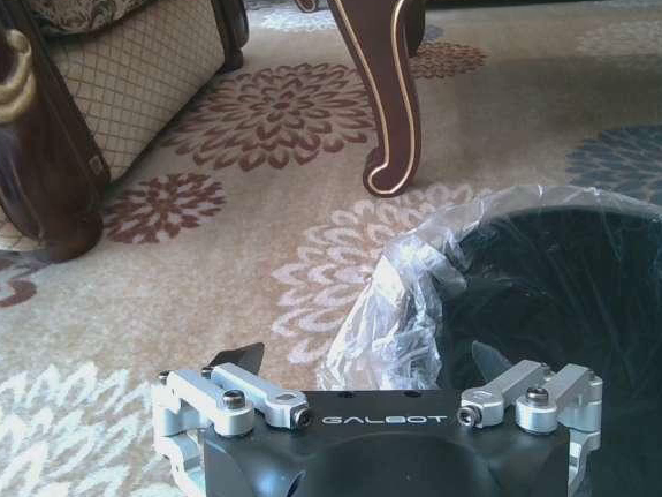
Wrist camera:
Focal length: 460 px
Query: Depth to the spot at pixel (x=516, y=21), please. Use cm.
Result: 142 cm
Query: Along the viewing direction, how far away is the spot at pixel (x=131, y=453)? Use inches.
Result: 18 in
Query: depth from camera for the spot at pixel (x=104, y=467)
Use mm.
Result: 461 mm
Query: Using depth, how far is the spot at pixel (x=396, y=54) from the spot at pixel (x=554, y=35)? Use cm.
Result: 95 cm
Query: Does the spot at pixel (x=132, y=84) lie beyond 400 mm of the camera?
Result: yep
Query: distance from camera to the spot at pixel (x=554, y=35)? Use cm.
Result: 129 cm
